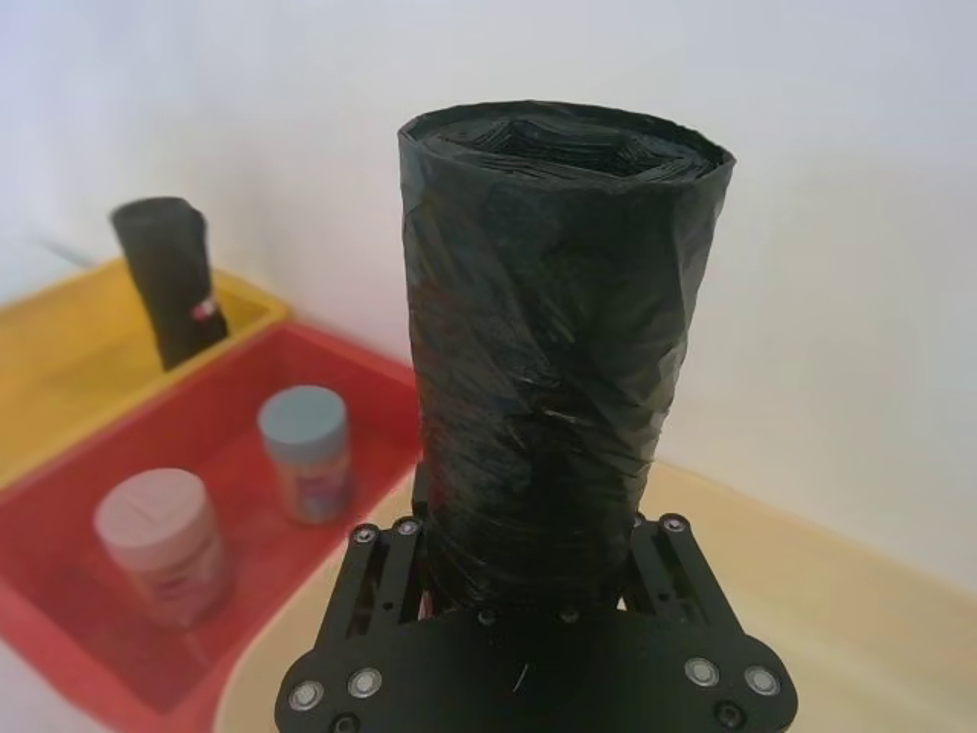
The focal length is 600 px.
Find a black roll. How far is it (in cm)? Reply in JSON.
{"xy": [165, 275], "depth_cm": 38.4}
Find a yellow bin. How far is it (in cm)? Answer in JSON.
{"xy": [77, 344], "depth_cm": 49.1}
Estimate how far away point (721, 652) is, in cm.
10.6
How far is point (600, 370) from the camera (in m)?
0.09
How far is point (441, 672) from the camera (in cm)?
10.2
